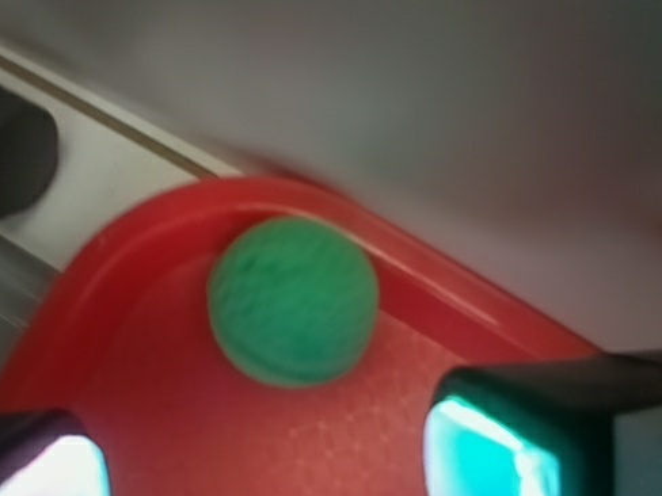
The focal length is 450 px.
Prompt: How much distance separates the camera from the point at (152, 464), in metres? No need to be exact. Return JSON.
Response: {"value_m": 0.11}

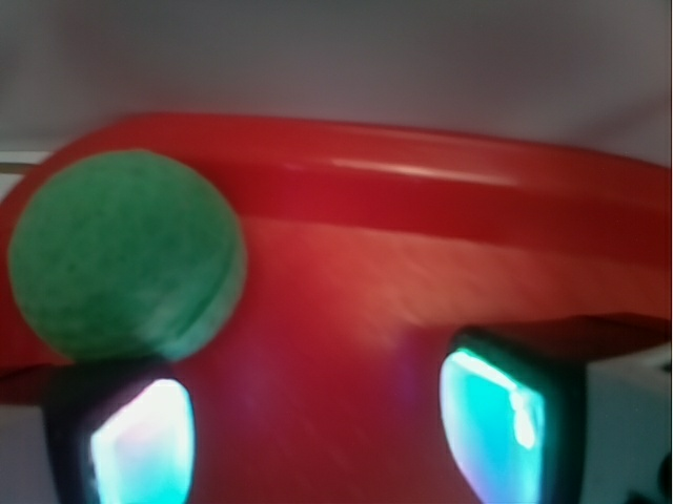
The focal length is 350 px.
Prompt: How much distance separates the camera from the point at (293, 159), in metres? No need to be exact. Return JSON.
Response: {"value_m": 0.08}

